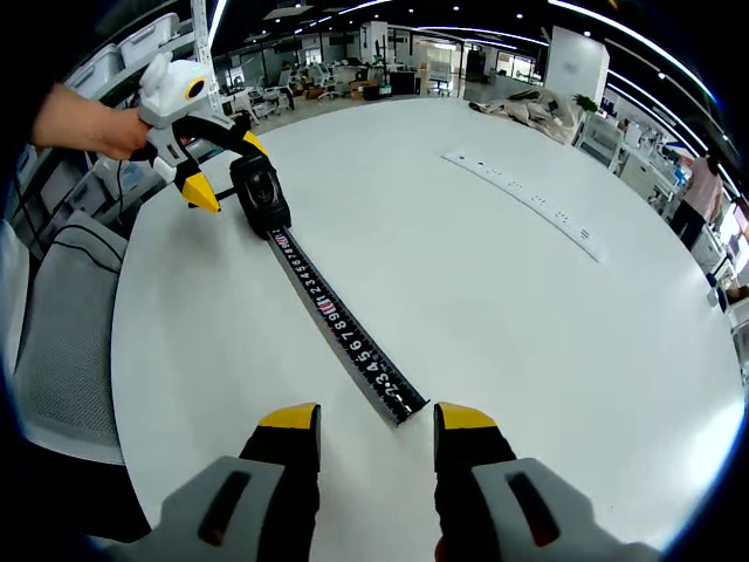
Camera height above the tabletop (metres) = 0.173
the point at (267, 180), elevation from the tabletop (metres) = 0.064
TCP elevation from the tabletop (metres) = 0.035
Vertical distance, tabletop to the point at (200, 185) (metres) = 0.087
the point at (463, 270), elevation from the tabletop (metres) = 0.000
